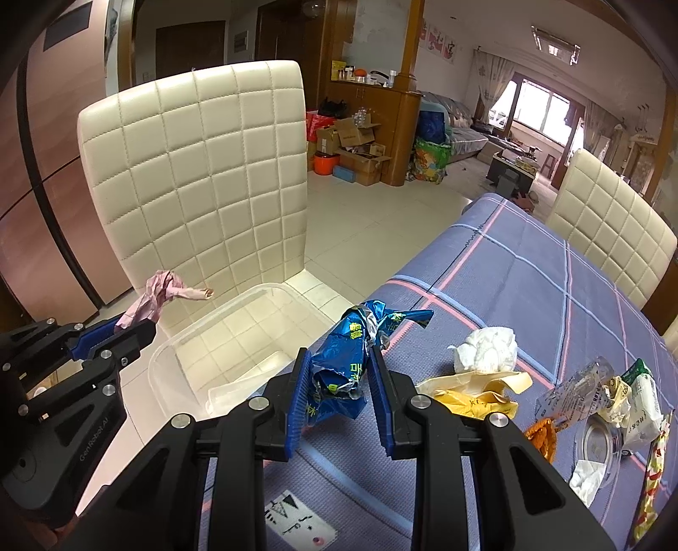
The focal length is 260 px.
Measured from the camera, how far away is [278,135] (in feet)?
1.28

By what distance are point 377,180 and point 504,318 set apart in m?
2.17

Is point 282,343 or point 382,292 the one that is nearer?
point 382,292

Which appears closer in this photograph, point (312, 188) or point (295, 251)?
point (295, 251)

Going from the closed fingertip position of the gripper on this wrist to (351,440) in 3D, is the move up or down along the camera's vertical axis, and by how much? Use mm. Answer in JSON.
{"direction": "down", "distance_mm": 56}

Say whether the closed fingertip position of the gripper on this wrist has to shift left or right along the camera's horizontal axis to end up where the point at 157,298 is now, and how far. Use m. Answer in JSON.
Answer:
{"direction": "left", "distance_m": 0.126}

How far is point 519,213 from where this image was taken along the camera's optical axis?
39.7 centimetres

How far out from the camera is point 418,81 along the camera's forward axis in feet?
9.06

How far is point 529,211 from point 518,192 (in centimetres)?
26.5

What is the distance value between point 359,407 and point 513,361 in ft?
0.47

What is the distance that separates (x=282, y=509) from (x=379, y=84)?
2.48 metres

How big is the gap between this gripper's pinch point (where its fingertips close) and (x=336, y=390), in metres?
0.04

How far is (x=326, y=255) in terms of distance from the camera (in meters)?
1.43

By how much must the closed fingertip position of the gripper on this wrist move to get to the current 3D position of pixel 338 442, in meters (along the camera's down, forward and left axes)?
(0.057, 0.009, 0.001)

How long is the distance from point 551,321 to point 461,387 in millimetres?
179

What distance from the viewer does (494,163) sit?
2460 millimetres

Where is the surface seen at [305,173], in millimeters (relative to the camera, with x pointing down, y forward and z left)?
(-226, 474, 65)

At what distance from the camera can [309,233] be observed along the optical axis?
5.111 feet

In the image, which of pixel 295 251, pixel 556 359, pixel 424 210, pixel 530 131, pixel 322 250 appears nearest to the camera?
pixel 556 359

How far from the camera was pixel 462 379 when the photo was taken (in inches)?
5.66

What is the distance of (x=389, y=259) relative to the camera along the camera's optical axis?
4.772 feet

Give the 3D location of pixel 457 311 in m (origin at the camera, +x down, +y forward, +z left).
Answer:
(0.021, 0.217, -0.107)

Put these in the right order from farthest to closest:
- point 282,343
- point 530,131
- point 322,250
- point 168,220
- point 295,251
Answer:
point 530,131 → point 322,250 → point 295,251 → point 282,343 → point 168,220

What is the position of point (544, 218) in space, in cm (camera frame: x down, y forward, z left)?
(-83.3, 231.0, -244.8)

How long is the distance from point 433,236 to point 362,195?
25.97 inches

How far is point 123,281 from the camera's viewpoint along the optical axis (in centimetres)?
106.2

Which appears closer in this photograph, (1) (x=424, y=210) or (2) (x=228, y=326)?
(2) (x=228, y=326)
